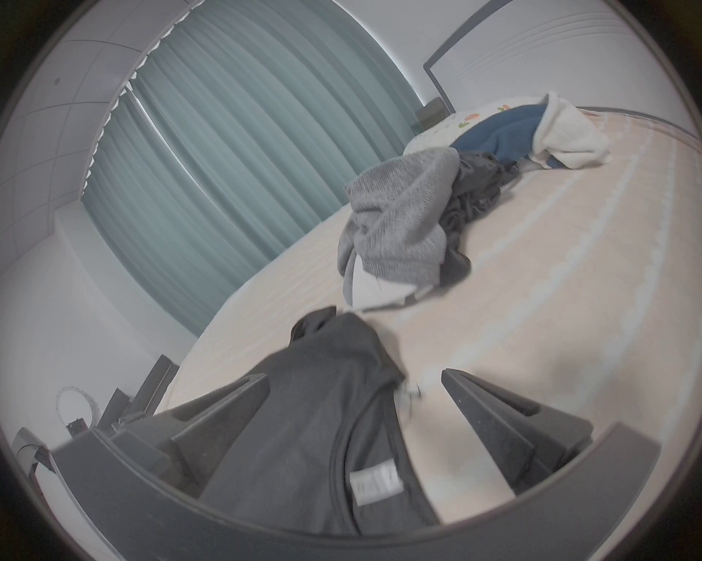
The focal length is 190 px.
Would you say the surface at (409,395) lies more than 100 millimeters from where the camera is? Yes or no?
=> Yes.
Give me the depth of the surface at (386,226). Tell me briefly.
=> 173 millimeters or so.
What's the depth of the surface at (400,430) in this frame? Tell me briefly.
=> 113 millimeters.
I want the one farther from the camera, the surface at (200,180) or the surface at (446,183). Answer in a sentence.
=> It's the surface at (200,180).
